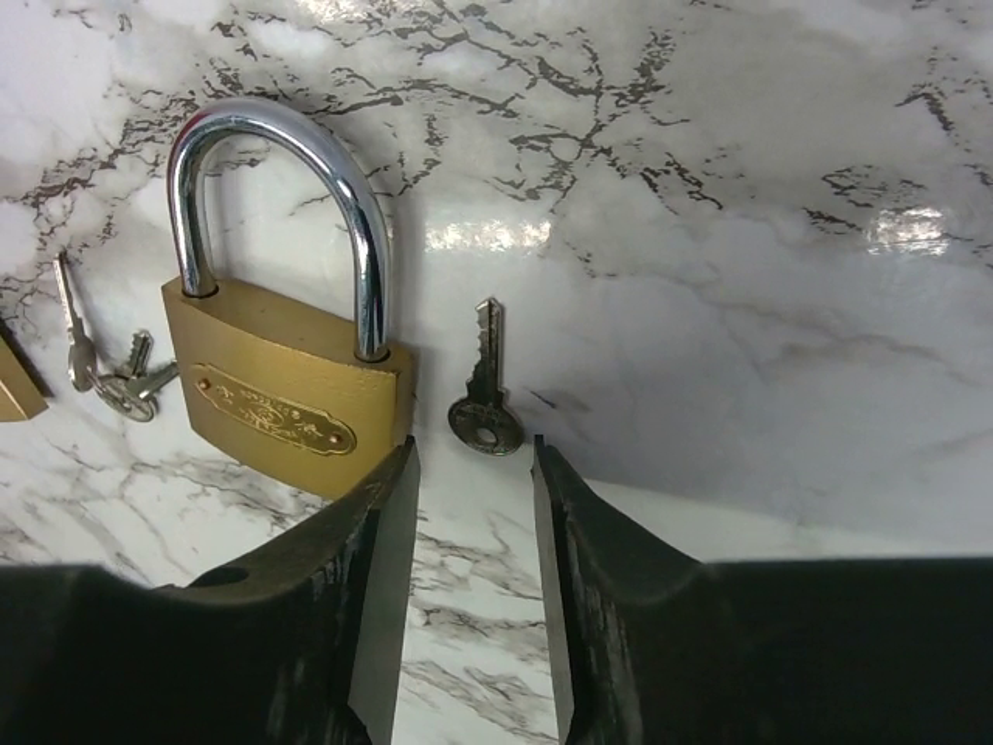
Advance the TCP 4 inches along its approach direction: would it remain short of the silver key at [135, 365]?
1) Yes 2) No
2) No
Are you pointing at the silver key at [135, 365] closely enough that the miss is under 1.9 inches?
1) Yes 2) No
2) No
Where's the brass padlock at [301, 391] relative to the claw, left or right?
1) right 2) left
2) left
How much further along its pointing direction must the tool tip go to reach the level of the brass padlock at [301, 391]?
0.4 inches
